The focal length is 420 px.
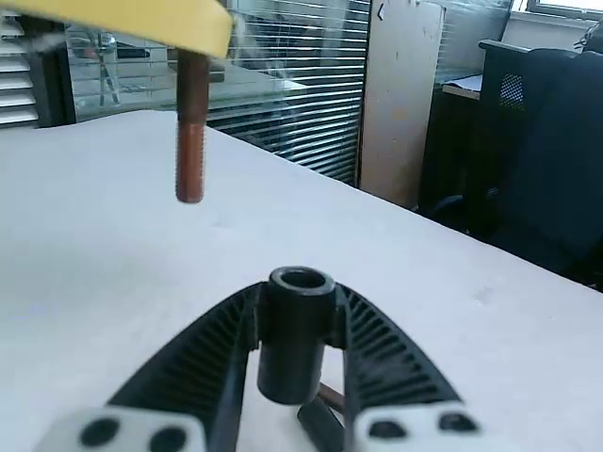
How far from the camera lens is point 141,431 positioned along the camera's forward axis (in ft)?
0.236

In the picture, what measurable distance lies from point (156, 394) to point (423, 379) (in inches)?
2.16

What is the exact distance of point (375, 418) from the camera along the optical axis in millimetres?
78

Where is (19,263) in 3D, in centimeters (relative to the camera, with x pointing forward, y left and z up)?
(32.7, 22.3, -2.8)

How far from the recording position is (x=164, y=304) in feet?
1.011

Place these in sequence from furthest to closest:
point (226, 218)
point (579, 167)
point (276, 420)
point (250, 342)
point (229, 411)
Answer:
point (579, 167)
point (226, 218)
point (276, 420)
point (250, 342)
point (229, 411)

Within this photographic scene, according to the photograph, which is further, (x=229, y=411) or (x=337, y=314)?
(x=337, y=314)

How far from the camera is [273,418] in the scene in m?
0.242

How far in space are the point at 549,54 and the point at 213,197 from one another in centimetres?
47.9

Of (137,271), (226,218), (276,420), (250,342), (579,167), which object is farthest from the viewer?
(579,167)

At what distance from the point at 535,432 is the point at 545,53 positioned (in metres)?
0.511

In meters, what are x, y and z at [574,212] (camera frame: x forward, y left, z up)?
(0.590, -0.365, 0.020)

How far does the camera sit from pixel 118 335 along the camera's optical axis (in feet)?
0.912

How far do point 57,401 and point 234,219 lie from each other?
23.9cm

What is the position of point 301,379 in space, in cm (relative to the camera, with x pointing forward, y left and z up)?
(12.9, 0.2, -4.6)

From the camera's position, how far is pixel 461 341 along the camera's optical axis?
318 mm

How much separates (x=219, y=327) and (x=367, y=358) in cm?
3.8

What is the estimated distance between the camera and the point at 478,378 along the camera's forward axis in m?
0.287

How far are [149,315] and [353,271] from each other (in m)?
0.180

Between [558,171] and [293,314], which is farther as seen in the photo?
[558,171]

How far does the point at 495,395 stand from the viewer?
0.276 meters

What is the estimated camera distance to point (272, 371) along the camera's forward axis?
0.129 metres
